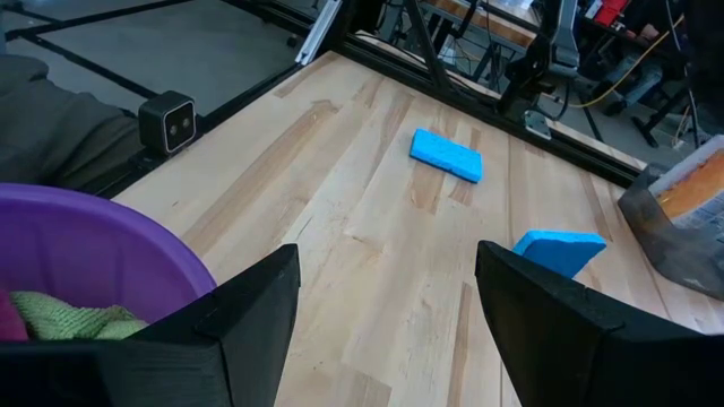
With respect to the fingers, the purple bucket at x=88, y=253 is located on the left.
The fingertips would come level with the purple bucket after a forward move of four centimetres.
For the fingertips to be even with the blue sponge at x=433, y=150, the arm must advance forty-one centimetres.
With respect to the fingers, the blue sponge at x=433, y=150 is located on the right.
